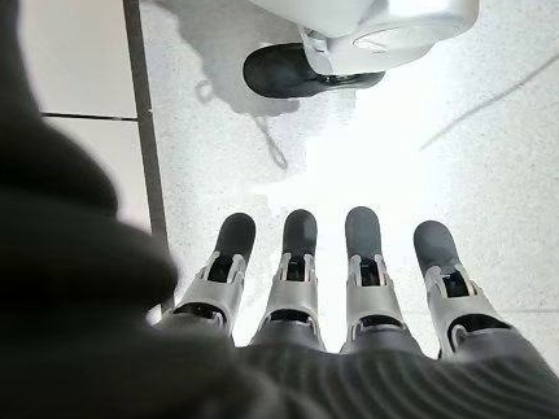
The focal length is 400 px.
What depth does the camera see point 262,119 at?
56.4 centimetres or so.
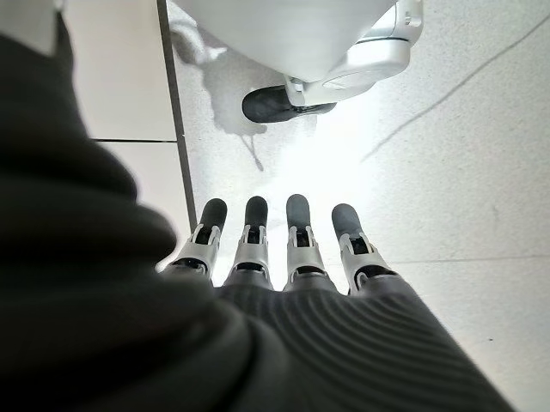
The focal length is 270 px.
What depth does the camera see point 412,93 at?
53.9 centimetres or so.
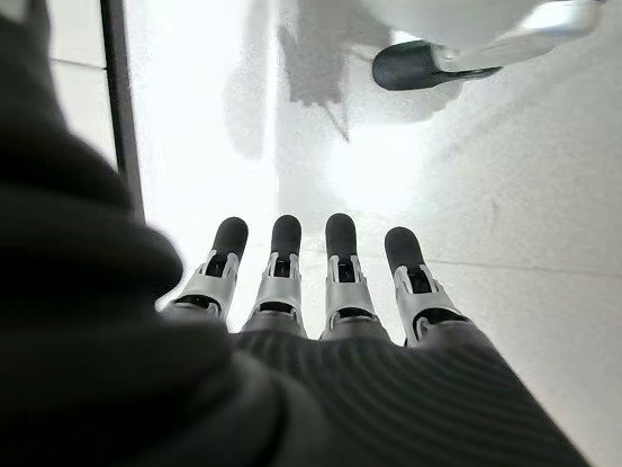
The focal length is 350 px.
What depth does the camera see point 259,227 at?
63.6 centimetres or so.
